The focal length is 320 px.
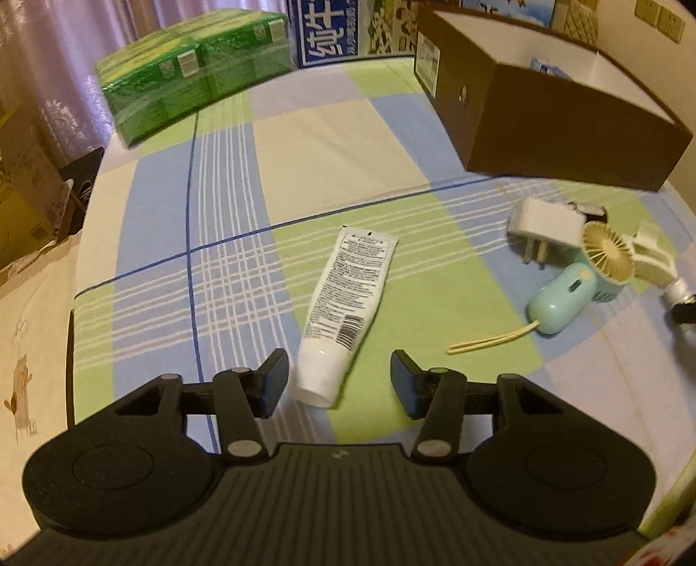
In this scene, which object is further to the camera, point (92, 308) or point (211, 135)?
point (211, 135)

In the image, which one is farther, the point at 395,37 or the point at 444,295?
the point at 395,37

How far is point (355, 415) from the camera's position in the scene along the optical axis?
179 mm

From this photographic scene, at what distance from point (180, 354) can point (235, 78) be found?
1.190 feet

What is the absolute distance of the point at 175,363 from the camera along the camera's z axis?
0.197m

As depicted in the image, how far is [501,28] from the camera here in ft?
1.066

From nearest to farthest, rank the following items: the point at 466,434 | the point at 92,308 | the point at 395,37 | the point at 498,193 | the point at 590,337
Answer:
the point at 466,434
the point at 590,337
the point at 92,308
the point at 498,193
the point at 395,37

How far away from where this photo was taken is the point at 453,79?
0.271 metres

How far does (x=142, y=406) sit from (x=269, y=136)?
0.312 m

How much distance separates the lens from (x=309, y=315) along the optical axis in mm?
194

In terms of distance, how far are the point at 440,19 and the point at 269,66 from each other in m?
0.243

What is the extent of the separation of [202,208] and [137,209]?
80 mm

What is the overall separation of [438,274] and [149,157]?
340 mm

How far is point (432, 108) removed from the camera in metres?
0.351

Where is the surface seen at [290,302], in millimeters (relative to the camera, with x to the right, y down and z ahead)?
(-34, 17, 221)

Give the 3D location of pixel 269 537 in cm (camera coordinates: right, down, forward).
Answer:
(-1.1, 4.0, 3.8)

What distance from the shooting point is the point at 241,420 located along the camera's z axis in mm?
71

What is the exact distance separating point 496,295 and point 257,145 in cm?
27.1

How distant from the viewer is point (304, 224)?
0.257 meters

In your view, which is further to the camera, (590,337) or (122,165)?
(122,165)

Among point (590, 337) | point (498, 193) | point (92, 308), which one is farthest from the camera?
point (498, 193)

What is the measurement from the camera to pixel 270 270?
0.235 m

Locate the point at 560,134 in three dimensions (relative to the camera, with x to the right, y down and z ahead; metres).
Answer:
(0.210, -0.136, 0.235)
